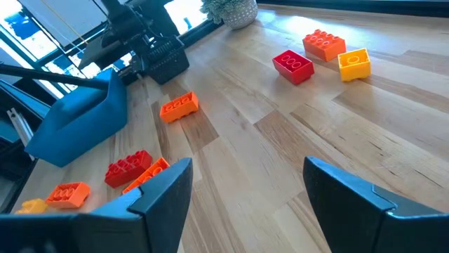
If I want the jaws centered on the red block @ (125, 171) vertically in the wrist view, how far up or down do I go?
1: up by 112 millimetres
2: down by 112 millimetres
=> 2
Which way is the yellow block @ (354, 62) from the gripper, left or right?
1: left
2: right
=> 2
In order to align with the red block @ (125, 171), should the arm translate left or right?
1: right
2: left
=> 2
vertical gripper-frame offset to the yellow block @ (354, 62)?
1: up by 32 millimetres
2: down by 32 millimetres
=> 1
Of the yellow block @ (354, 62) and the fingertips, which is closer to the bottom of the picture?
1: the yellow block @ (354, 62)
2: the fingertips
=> 2
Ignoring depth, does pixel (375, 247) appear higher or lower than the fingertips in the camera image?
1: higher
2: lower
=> 2
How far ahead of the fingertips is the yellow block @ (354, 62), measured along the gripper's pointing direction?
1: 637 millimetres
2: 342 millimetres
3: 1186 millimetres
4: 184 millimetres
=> 4
